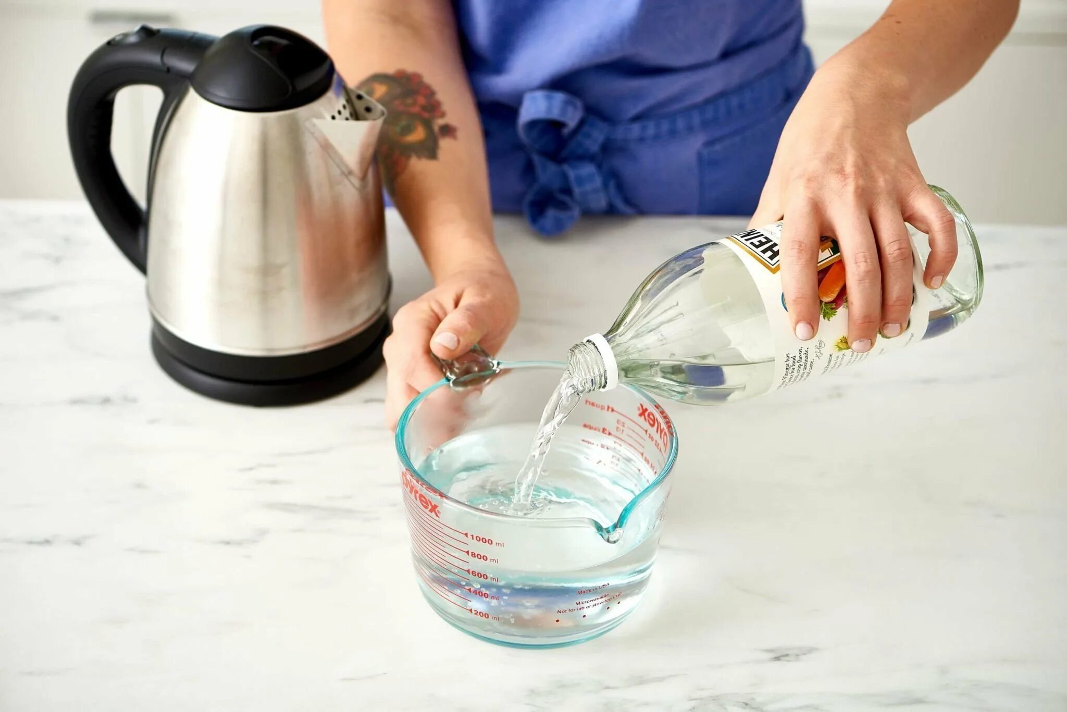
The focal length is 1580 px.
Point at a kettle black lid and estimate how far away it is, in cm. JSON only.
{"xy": [262, 70], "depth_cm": 94.3}
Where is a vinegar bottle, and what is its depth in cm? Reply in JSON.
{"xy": [751, 324], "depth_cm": 87.1}
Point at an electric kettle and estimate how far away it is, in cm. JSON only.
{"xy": [243, 208], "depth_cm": 96.6}
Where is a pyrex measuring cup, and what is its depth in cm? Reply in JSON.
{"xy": [535, 548], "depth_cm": 81.8}
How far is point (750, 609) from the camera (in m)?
0.89
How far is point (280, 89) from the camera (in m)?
0.94
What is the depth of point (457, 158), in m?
1.17
